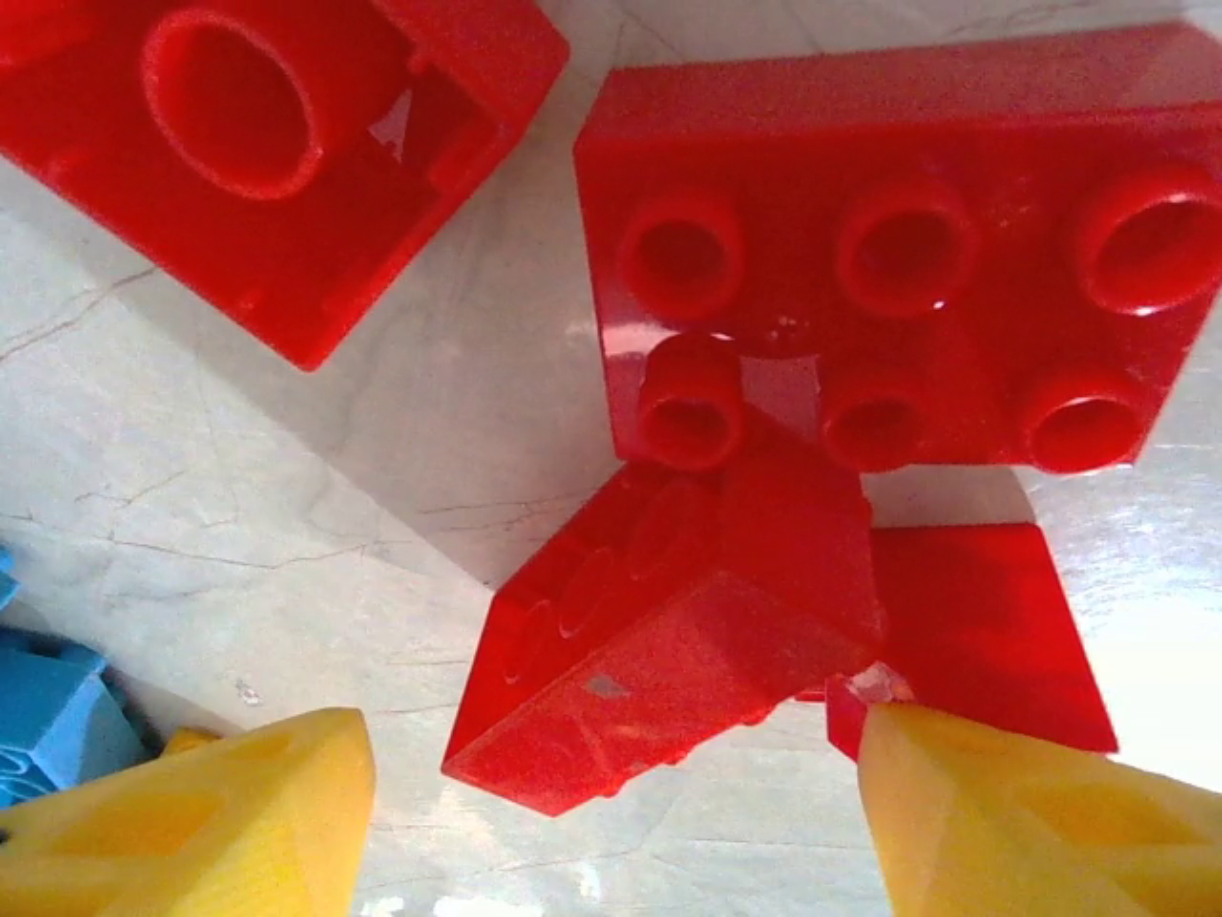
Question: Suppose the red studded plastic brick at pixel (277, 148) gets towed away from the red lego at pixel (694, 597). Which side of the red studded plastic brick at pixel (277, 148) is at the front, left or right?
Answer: left

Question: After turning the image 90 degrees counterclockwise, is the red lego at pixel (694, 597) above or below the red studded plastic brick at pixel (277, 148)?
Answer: above

